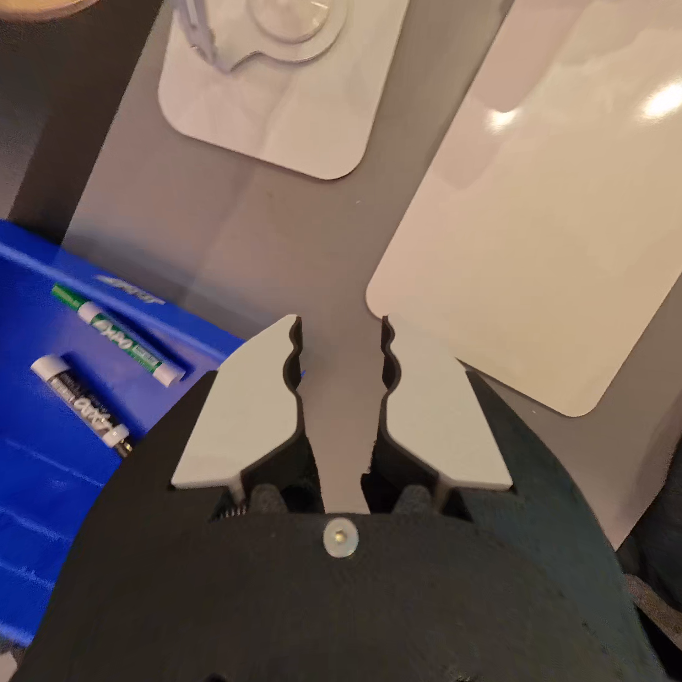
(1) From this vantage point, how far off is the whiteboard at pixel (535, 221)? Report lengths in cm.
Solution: 23.8 centimeters
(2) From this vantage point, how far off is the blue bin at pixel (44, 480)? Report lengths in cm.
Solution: 24.9 centimeters
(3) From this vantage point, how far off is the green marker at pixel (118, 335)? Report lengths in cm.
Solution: 24.1 centimeters
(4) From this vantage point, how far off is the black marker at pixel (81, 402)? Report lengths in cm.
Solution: 24.1 centimeters
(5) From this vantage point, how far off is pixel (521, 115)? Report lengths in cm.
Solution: 22.9 centimeters
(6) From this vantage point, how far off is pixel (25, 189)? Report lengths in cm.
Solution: 24.0 centimeters
